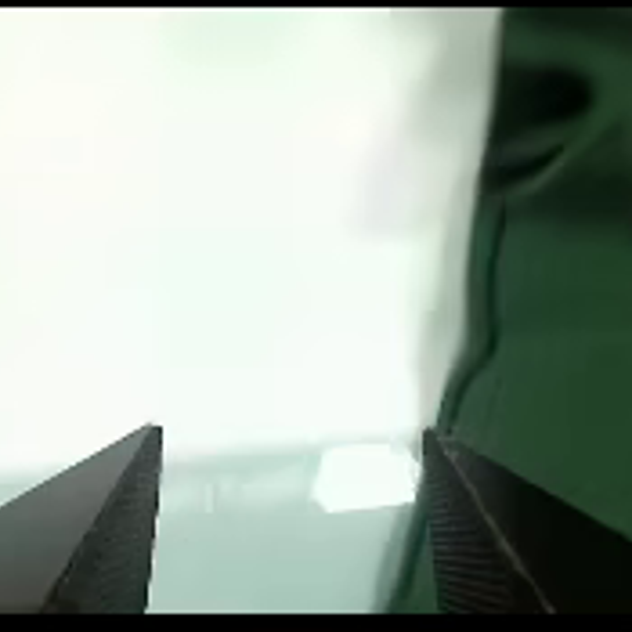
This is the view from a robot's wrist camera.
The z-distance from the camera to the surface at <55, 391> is 10 in.
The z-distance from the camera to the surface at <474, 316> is 11 in.
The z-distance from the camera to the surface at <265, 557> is 12 in.
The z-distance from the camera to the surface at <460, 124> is 10 in.
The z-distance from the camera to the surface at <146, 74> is 9 in.
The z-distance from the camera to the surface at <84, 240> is 9 in.
